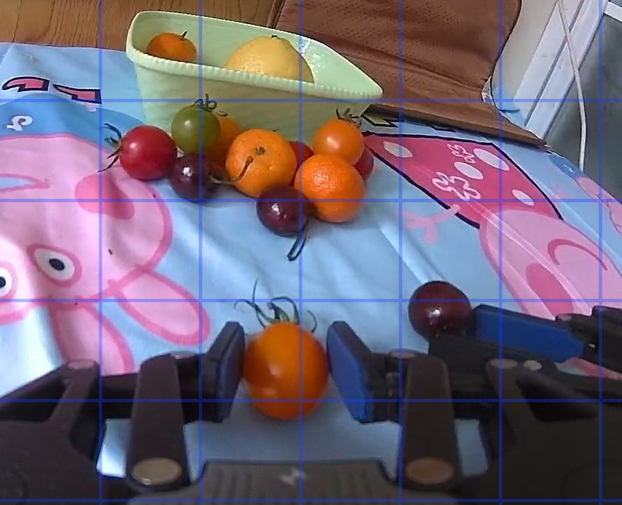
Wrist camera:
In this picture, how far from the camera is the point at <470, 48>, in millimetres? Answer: Roughly 599 mm.
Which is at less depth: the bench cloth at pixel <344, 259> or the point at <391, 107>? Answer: The bench cloth at pixel <344, 259>.
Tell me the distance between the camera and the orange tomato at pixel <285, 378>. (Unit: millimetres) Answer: Roughly 136 mm.
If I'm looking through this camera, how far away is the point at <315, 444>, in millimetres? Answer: Roughly 147 mm.
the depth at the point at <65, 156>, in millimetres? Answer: Roughly 219 mm.
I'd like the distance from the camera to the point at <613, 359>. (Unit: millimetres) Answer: Roughly 174 mm.
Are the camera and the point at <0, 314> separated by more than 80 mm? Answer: Yes.
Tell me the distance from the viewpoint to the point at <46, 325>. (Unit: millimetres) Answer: Roughly 138 mm.
